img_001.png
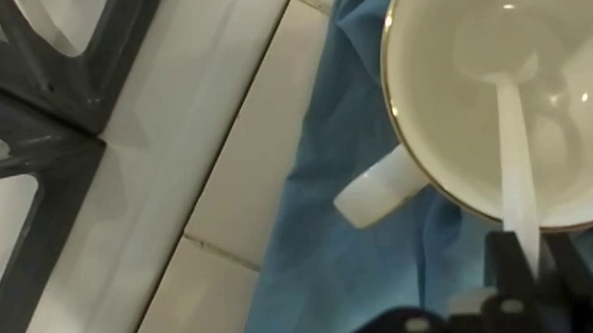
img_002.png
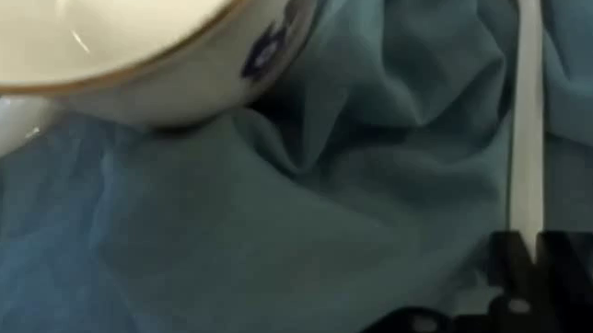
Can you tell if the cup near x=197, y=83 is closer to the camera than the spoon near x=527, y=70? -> Yes.
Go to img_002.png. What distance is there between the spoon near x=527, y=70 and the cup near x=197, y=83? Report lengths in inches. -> 3.4
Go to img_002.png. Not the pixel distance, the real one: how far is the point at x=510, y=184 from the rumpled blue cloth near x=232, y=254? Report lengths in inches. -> 2.8
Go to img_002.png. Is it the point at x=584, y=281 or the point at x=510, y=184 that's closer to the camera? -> point at x=584, y=281
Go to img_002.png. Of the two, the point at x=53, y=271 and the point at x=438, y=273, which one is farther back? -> point at x=53, y=271
